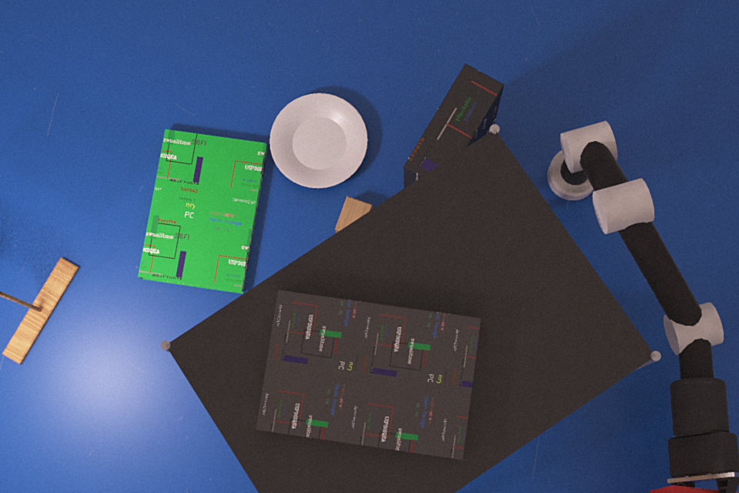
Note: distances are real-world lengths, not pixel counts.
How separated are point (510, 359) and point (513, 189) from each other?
6.77 inches

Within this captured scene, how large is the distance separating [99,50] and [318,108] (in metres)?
0.344

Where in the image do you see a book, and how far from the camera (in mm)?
(369, 374), 1176 mm

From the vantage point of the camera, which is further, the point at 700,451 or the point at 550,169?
the point at 550,169

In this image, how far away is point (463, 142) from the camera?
1.553 m

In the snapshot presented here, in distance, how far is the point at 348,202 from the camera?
173.4 cm

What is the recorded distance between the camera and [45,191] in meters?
1.784

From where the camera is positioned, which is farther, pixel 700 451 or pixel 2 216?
pixel 2 216

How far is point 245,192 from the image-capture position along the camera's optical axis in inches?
69.01

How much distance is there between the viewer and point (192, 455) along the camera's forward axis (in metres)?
1.709

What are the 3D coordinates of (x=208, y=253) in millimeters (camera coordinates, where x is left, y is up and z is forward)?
(231, -9, 1739)

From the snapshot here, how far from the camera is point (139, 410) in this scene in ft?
5.650

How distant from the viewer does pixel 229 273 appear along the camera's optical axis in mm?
1733

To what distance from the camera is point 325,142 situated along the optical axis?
5.834 feet

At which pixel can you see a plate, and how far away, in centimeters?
(318, 140), 177.9 centimeters

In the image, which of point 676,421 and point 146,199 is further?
point 146,199

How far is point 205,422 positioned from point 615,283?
61.6cm

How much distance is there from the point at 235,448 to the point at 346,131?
2.299 ft

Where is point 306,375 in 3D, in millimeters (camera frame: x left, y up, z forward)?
(61, -125, 1178)
